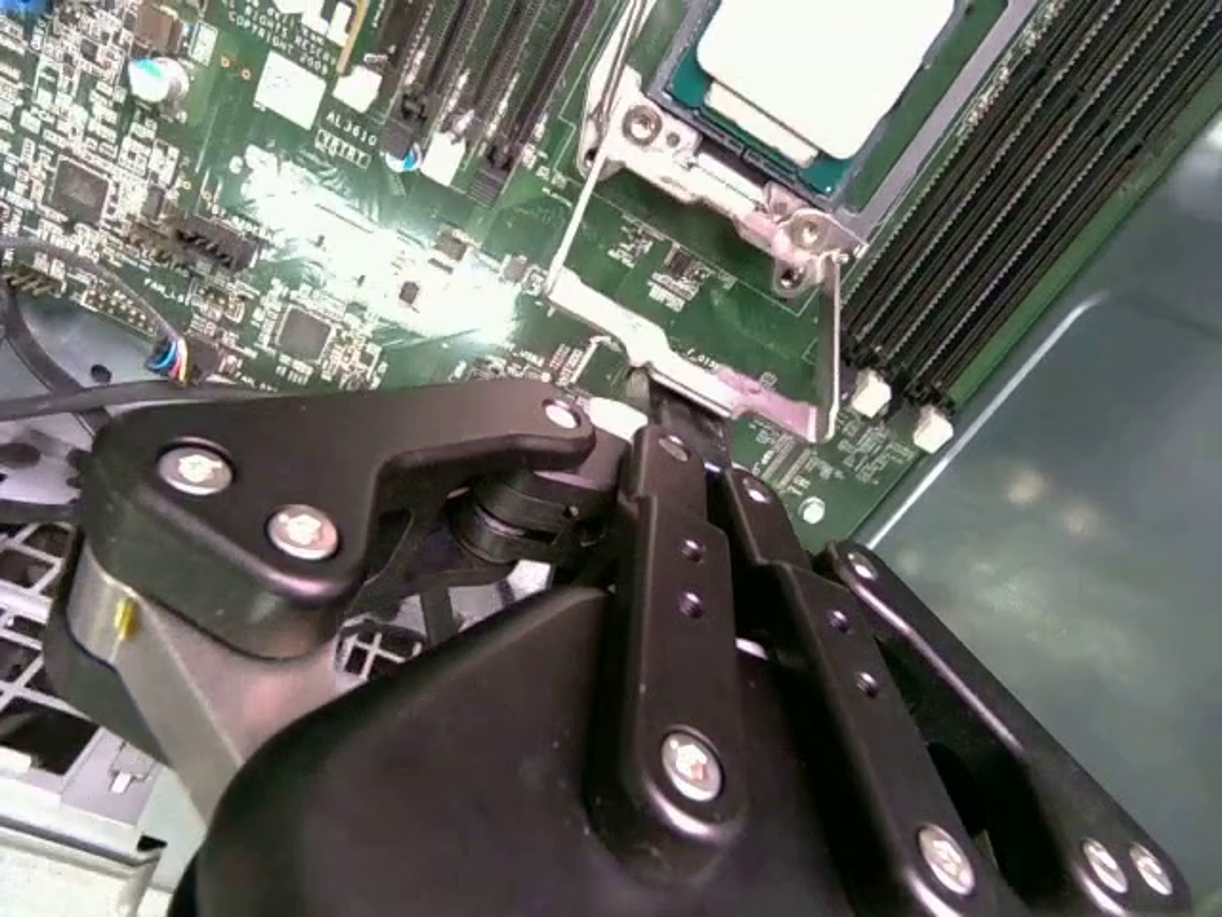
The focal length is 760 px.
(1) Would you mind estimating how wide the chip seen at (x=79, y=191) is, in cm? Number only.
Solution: 1.2
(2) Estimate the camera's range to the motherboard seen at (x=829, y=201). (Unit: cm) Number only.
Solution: 17.7
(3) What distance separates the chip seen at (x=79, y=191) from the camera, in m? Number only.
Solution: 0.177
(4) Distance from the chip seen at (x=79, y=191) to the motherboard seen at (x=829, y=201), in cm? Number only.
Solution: 17.7
